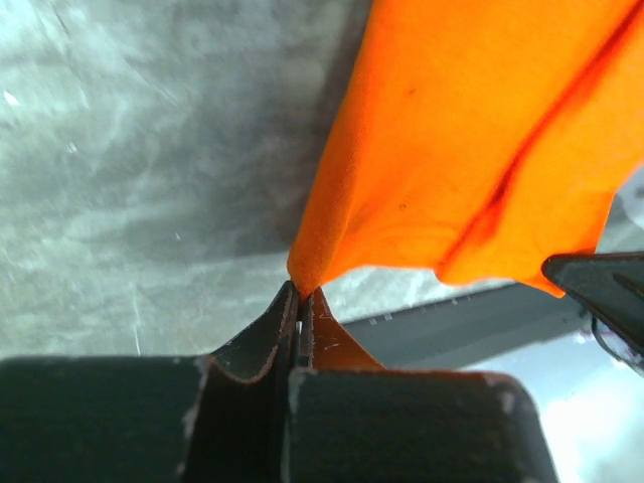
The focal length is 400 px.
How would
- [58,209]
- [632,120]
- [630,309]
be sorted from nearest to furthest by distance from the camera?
1. [58,209]
2. [632,120]
3. [630,309]

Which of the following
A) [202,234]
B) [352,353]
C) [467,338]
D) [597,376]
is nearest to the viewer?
[352,353]

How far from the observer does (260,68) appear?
109 millimetres

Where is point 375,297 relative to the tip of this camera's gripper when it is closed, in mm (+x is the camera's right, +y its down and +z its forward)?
(37, 12, 72)

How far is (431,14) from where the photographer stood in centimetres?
11.5

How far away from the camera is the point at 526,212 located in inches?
7.97

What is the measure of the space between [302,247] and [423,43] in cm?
7.8

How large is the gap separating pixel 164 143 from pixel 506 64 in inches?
4.69

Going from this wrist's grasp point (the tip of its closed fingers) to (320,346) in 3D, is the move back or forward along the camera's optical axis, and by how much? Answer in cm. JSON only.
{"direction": "back", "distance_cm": 6.3}

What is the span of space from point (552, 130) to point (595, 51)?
0.032 meters

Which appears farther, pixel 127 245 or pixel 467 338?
pixel 467 338

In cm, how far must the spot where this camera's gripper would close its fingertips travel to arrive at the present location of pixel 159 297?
5.8

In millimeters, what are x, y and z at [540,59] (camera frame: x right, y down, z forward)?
(81, -68, 143)

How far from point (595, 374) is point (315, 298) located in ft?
2.666

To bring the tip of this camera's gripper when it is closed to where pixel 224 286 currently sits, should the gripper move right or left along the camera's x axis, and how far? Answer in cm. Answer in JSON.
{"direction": "left", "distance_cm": 3.4}

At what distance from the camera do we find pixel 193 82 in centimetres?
10.4

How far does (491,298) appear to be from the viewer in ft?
0.931

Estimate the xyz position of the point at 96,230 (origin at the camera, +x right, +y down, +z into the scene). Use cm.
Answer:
(-7.1, -0.4, 12.4)

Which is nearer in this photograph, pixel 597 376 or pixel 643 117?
pixel 643 117

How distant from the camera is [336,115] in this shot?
0.423 ft

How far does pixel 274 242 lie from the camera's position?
159mm

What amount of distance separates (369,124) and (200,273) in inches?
3.35

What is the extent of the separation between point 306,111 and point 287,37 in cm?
2.3

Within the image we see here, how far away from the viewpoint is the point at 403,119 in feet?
0.455

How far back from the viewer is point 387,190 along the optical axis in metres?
0.159

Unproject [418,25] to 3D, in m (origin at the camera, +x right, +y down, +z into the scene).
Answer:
(0.029, -0.065, 0.117)

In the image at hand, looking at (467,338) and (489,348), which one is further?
(489,348)
